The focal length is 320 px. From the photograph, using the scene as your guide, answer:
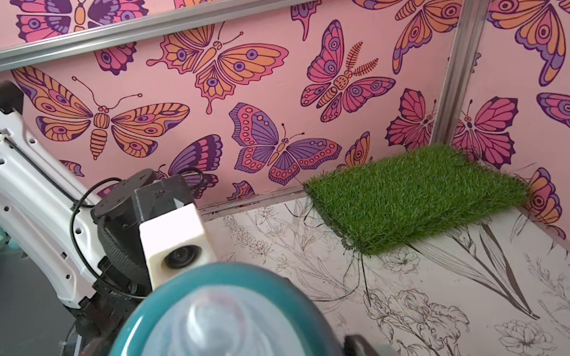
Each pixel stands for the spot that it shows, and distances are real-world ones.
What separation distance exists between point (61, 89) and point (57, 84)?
1.1 cm

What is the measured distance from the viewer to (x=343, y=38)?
0.670m

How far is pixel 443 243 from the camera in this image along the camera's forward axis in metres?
0.648

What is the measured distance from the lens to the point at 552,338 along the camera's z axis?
525 mm

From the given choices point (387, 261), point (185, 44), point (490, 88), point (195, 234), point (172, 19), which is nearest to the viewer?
point (195, 234)

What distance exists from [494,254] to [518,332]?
0.427 ft

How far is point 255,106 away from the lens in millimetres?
693

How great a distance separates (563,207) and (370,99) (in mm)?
374

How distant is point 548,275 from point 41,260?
2.450 feet

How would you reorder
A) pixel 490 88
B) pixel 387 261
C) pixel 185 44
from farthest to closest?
pixel 490 88 → pixel 387 261 → pixel 185 44

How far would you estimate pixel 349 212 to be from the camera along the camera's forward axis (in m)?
0.667

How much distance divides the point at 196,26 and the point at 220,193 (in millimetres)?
383

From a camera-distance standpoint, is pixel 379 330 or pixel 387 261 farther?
pixel 387 261

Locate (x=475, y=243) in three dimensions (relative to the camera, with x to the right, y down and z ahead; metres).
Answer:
(0.325, 0.107, 0.647)

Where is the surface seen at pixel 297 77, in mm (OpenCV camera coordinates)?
(20, -196, 686)

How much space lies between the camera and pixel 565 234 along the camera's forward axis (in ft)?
2.197

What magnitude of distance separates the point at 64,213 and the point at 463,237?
0.650 meters

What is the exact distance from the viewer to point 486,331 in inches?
20.86

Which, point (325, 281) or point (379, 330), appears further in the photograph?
point (325, 281)

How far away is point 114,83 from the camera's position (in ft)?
1.886

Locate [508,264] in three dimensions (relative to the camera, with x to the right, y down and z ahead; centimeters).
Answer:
(35.7, 13.2, 61.5)

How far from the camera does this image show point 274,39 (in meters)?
0.627

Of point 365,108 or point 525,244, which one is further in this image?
point 365,108
